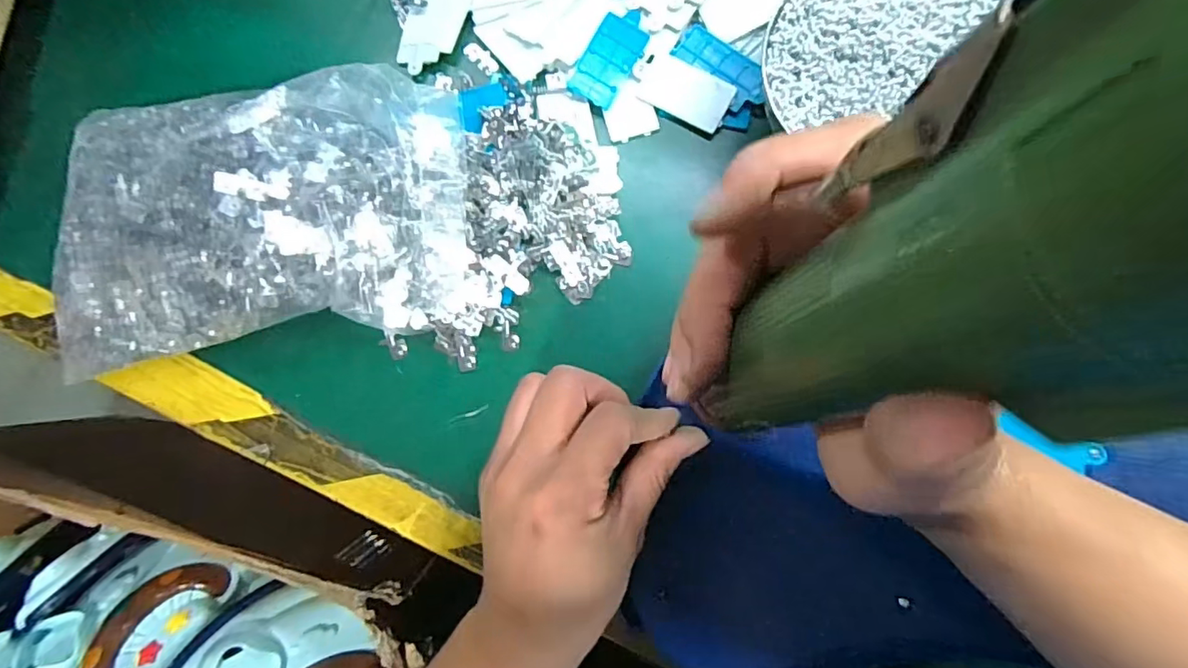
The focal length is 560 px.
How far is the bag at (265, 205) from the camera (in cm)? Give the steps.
Endpoints: (55, 247), (466, 185)
Actual span ≈ 26.1 cm
Span in the image = √((466 − 55)² + (247 − 185)²) = 416 px
Distance from the camera = focal length × actual span / span in the image = 560 × 26.1 / 416 = 35.1 cm
